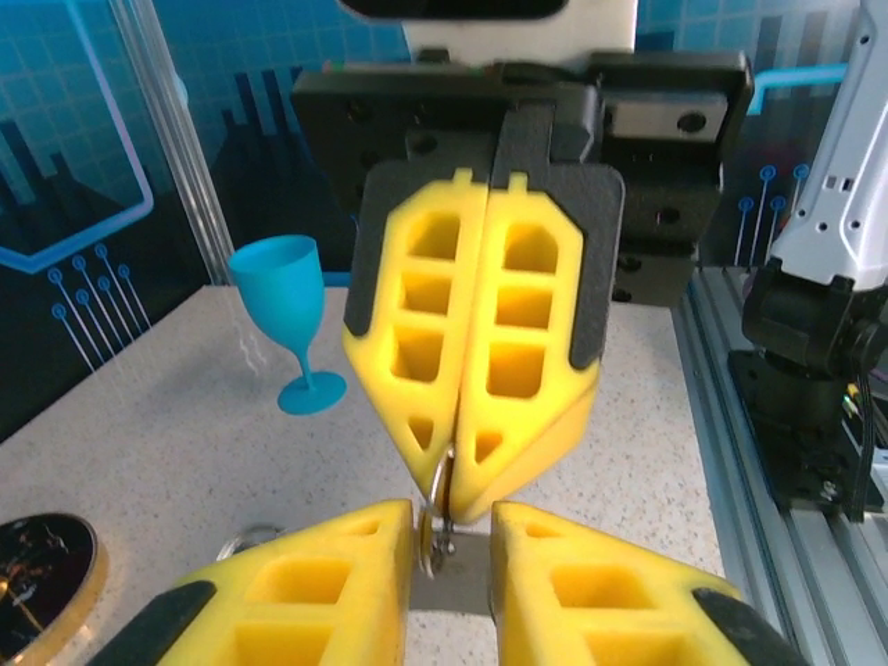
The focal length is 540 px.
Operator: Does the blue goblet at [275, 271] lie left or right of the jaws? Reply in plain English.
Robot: Confirmed: left.
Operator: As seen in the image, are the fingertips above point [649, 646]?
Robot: Yes.
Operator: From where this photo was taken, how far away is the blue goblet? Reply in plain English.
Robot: About 0.471 metres from the camera.
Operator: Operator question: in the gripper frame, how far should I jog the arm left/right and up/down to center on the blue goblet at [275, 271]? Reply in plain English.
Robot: The gripper should go 0.155 metres left and 0.094 metres down.
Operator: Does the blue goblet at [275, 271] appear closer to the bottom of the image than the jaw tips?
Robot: No.
